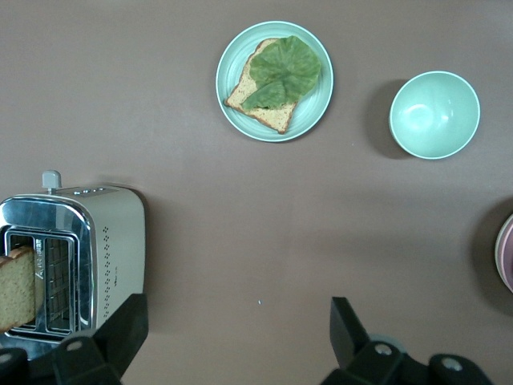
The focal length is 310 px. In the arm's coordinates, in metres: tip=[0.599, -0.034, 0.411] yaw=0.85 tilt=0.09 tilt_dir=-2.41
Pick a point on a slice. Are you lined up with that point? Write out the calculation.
Slice: pixel (17, 287)
Going straight down, the gripper lands at: (273, 212)
Gap right in the image: about -0.349 m
Gap up in the image: about -0.080 m
Image right, in the arm's axes = (cos(yaw), sin(yaw)) = (cos(0.85), sin(0.85)) = (0.660, 0.751)
Image up, in the arm's axes = (-sin(yaw), cos(yaw)) = (-0.751, 0.660)
Move = gap right * image right + gap up * image up = -0.349 * (0.660, 0.751) + (-0.080) * (-0.751, 0.660) = (-0.170, -0.315) m
Goal = tip + move = (0.599, -0.034) + (-0.170, -0.315) = (0.429, -0.349) m
Distance to move = sqrt((-0.170)^2 + (-0.315)^2) = 0.358 m
Lined up (within 0.02 m)? 0.358 >= 0.02, so no
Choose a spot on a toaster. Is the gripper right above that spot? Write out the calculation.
Toaster: pixel (80, 257)
Going straight down, the gripper lands at: (273, 212)
Gap right in the image: about -0.259 m
Gap up in the image: about -0.039 m
Image right, in the arm's axes = (cos(yaw), sin(yaw)) = (cos(0.85), sin(0.85)) = (0.660, 0.751)
Image up, in the arm's axes = (-sin(yaw), cos(yaw)) = (-0.751, 0.660)
Move = gap right * image right + gap up * image up = -0.259 * (0.660, 0.751) + (-0.039) * (-0.751, 0.660) = (-0.142, -0.220) m
Goal = tip + move = (0.599, -0.034) + (-0.142, -0.220) = (0.457, -0.254) m
Distance to move = sqrt((-0.142)^2 + (-0.220)^2) = 0.262 m
Lined up (within 0.02 m)? 0.262 >= 0.02, so no
